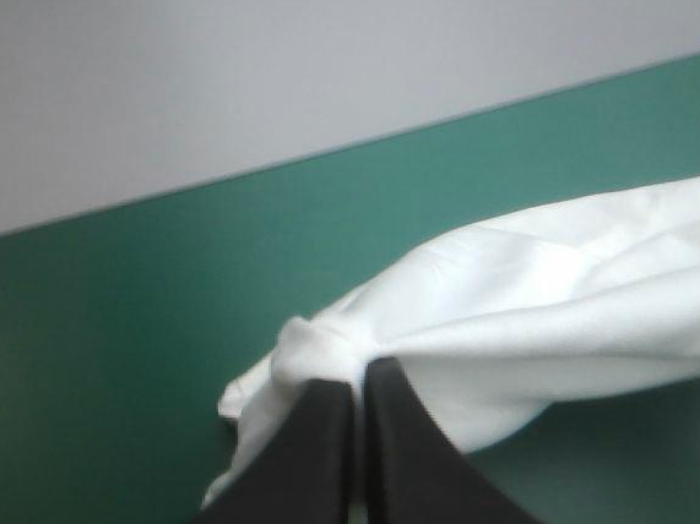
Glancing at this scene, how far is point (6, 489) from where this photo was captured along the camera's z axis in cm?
38.7

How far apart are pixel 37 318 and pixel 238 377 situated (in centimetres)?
15.1

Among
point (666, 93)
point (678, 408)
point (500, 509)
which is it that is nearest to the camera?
point (500, 509)

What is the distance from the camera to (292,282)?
45.8 centimetres

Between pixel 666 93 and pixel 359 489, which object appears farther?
pixel 666 93

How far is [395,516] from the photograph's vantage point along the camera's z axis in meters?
0.069

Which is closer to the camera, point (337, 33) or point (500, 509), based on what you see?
point (500, 509)

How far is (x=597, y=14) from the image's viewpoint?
58.2 cm

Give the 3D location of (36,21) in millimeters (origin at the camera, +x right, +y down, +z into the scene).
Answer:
(-290, -224, 563)

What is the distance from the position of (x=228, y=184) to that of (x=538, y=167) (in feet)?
0.858

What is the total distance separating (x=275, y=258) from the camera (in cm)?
46.7

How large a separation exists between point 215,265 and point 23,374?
0.146 metres

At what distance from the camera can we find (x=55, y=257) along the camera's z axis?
46.0 cm

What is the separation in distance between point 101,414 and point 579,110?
0.459 m

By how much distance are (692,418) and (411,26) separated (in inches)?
15.89

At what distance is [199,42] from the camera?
21.86 inches

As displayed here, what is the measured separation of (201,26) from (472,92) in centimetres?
25.9

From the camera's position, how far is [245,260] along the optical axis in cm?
46.6

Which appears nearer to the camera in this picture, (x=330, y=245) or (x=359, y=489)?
(x=359, y=489)

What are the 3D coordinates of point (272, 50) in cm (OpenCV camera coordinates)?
(-7.1, -19.4, 55.2)

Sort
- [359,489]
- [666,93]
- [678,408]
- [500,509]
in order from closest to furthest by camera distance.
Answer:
[500,509], [359,489], [678,408], [666,93]

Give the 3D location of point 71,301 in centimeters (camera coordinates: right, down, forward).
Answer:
(-20.1, 2.9, 44.5)

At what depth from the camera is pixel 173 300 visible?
44.9 cm
